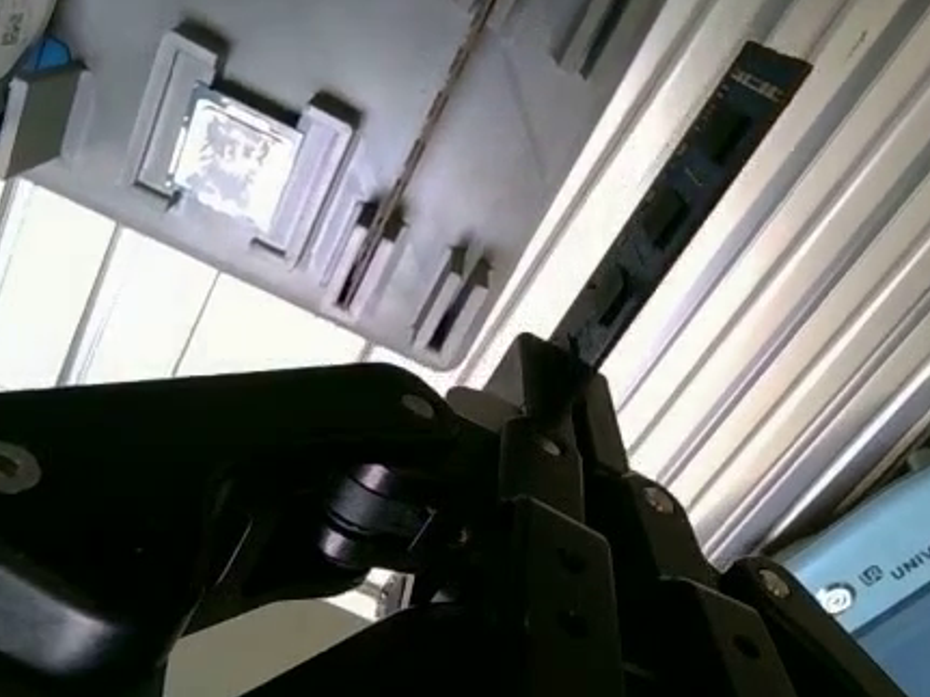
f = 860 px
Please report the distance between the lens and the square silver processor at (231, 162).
Roughly 28.5 centimeters.
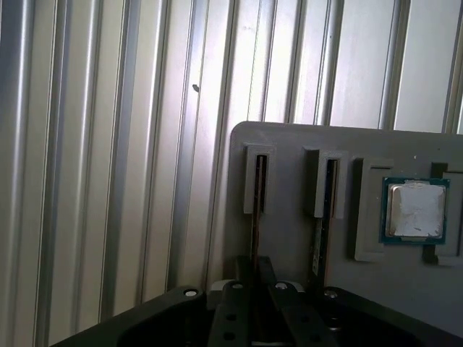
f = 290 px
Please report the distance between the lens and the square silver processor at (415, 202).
Roughly 15.6 centimeters.
